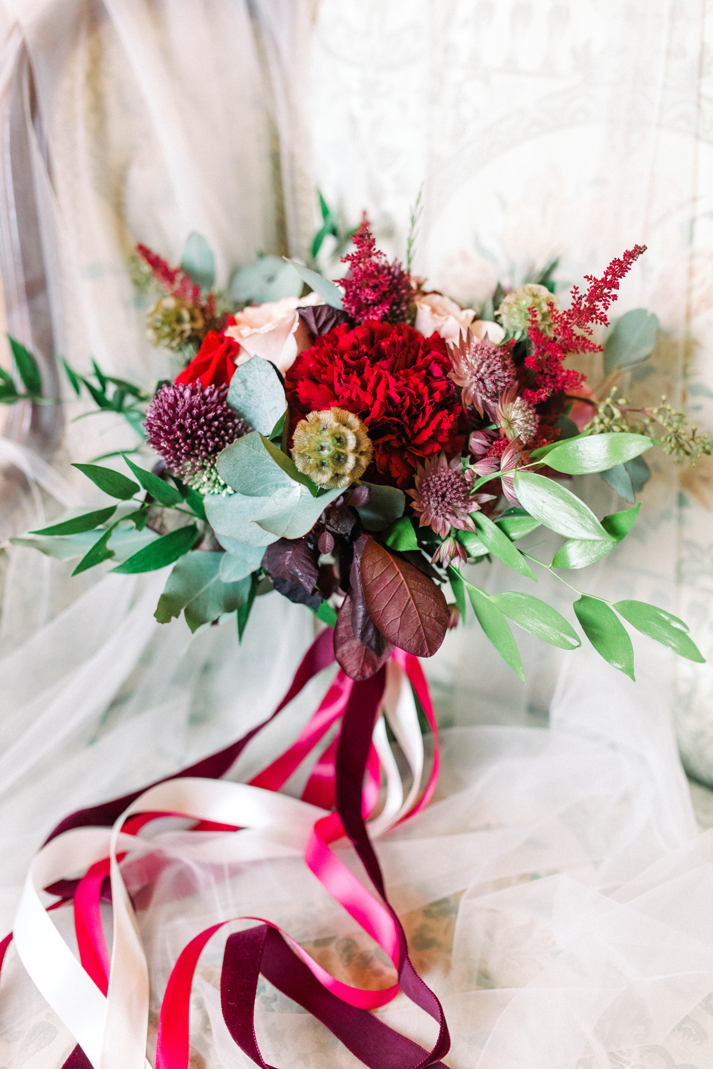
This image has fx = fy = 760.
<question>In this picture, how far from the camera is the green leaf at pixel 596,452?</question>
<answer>31.1 centimeters</answer>
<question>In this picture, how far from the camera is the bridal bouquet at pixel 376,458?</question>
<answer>35.8 centimeters</answer>
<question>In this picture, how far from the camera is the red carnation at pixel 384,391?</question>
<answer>34.2 centimeters</answer>
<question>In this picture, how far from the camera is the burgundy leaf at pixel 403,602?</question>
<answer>34.0 centimeters</answer>
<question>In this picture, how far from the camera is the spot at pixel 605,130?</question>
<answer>43.7 centimeters</answer>
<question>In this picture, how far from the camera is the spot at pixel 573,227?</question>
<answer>46.1 centimeters</answer>
